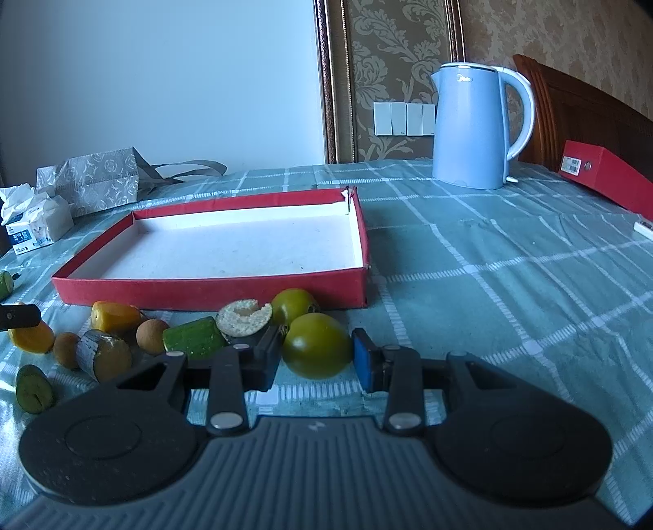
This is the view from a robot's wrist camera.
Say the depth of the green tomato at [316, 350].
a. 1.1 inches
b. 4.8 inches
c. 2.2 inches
b
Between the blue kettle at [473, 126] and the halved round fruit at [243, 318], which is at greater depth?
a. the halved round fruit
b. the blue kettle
b
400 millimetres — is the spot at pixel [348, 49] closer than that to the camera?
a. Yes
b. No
b
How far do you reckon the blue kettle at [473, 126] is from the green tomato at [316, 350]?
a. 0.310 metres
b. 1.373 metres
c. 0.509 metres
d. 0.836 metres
c
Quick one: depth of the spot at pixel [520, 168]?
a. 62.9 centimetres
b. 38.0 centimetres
a
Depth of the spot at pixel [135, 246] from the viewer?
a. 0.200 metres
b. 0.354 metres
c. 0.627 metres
b
